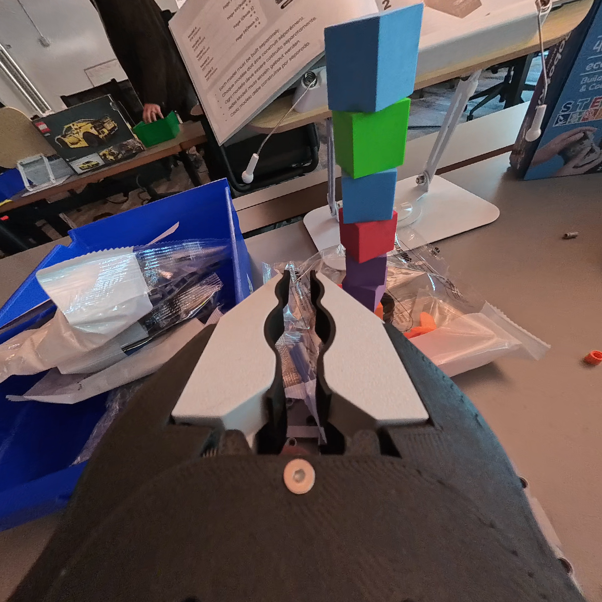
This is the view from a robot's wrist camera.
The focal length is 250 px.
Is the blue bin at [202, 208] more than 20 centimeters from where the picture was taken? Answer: yes
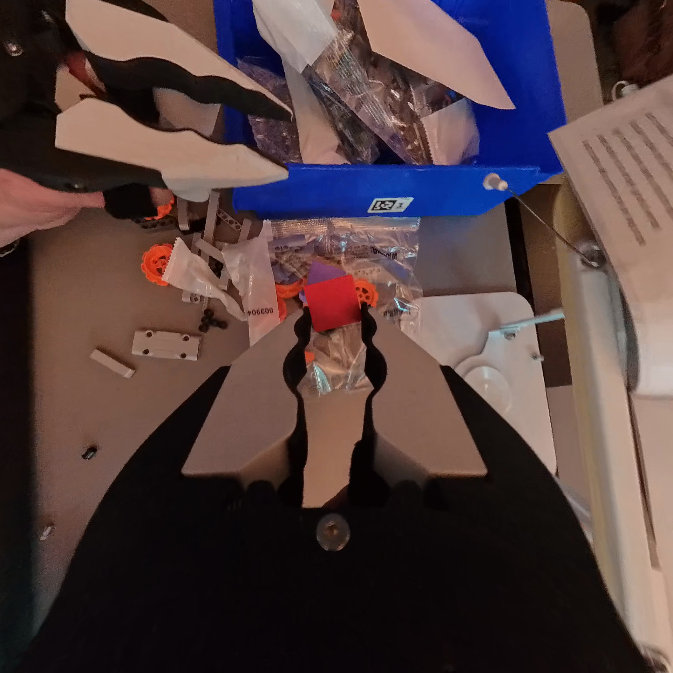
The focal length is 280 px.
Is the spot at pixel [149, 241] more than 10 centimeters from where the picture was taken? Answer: yes
